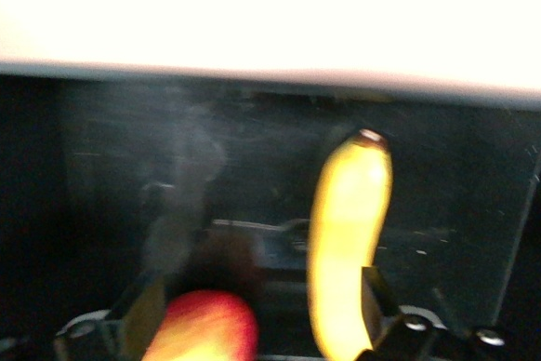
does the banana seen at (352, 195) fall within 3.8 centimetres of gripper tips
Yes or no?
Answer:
No
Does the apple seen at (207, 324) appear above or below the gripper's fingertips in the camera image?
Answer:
Below
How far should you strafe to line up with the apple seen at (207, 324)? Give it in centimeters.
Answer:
Left 3.8 centimetres
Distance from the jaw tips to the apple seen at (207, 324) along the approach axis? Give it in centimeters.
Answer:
5.1 centimetres
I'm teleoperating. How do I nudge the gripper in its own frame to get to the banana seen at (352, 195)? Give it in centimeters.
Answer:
Right 4.7 centimetres, up 2.9 centimetres, forward 4.0 centimetres
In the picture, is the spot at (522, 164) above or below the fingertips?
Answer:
Above
